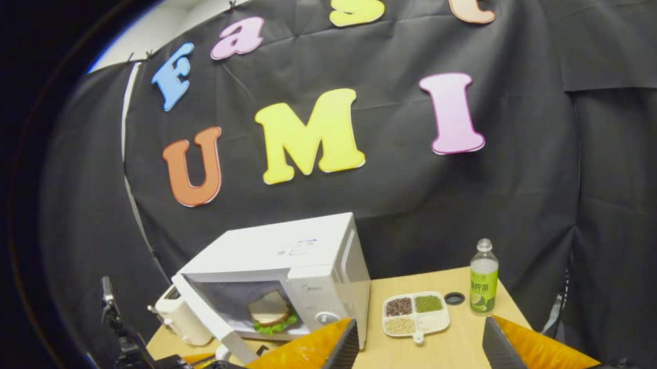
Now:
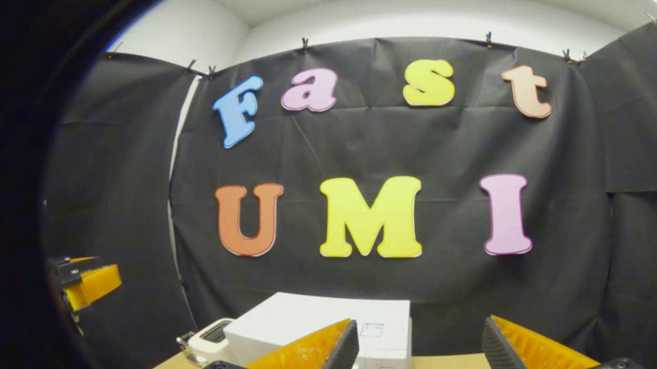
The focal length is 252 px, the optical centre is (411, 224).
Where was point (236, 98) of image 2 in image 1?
[170, 67]
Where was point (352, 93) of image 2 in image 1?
[279, 29]
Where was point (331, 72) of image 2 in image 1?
[257, 18]
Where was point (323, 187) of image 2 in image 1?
[258, 117]
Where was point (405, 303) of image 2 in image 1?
[347, 215]
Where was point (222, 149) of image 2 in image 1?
[164, 114]
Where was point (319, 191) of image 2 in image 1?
[255, 122]
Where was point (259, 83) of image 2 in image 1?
[190, 47]
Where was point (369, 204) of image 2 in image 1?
[305, 122]
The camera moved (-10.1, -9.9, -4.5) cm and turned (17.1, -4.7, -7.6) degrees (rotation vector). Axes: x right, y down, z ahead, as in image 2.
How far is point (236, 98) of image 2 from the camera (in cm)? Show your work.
Match in image 1: (170, 67)
Lens distortion: too large to triangulate
Depth by eye ≈ 75.4 cm
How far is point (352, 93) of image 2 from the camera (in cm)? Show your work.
Match in image 1: (279, 29)
Lens distortion: too large to triangulate
Depth by eye ≈ 82.4 cm
